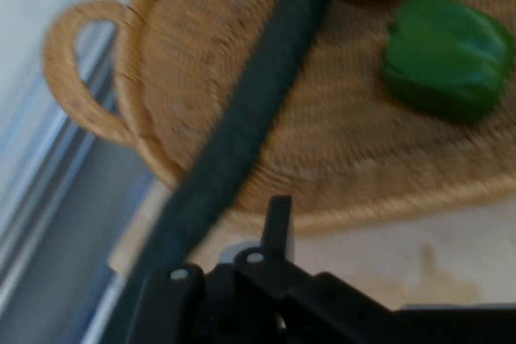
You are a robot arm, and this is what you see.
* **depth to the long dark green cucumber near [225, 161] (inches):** 15
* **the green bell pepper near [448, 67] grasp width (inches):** 3
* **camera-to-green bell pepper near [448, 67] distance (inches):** 14
